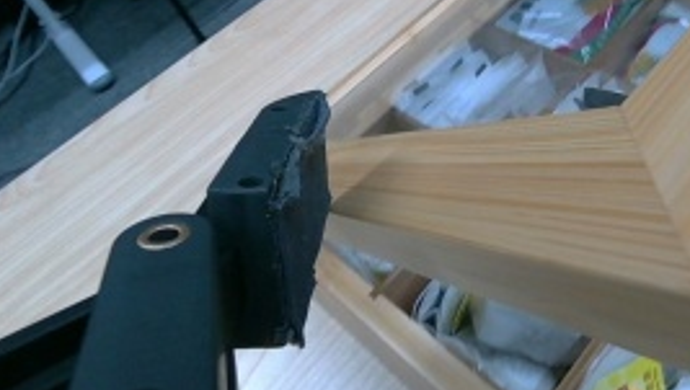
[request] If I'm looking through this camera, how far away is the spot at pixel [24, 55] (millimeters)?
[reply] Roughly 1893 mm from the viewpoint.
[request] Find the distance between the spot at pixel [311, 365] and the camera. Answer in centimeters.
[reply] 27.8 cm from the camera.
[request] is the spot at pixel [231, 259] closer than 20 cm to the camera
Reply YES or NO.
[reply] YES
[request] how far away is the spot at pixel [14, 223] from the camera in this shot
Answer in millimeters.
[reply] Roughly 400 mm from the viewpoint.
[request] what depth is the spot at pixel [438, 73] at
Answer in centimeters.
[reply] 27.2 cm from the camera.
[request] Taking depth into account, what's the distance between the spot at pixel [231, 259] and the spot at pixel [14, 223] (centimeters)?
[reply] About 37.1 cm, straight-line.
